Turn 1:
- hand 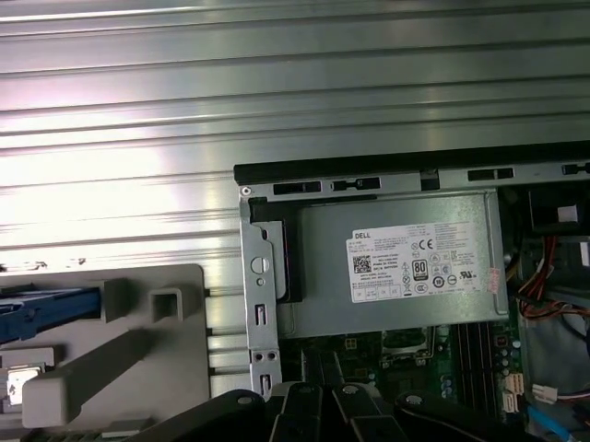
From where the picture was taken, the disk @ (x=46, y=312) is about 0.256 m away.
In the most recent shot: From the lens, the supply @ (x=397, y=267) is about 0.215 m away.
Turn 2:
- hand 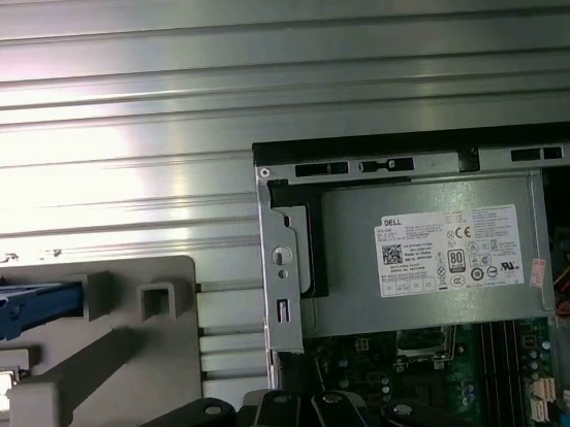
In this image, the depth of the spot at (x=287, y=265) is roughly 0.200 m.
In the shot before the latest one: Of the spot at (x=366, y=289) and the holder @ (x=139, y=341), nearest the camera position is the spot at (x=366, y=289).
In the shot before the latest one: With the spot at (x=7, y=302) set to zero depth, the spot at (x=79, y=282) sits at 0.115 m.
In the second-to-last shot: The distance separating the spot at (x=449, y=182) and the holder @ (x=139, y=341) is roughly 0.313 m.
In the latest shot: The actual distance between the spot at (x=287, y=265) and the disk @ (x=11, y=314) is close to 0.166 m.
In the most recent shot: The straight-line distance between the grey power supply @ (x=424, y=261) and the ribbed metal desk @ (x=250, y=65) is 0.255 m.
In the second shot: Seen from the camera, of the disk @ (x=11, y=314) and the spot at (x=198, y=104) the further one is the spot at (x=198, y=104).
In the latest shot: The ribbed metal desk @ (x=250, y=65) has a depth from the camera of 0.381 m.
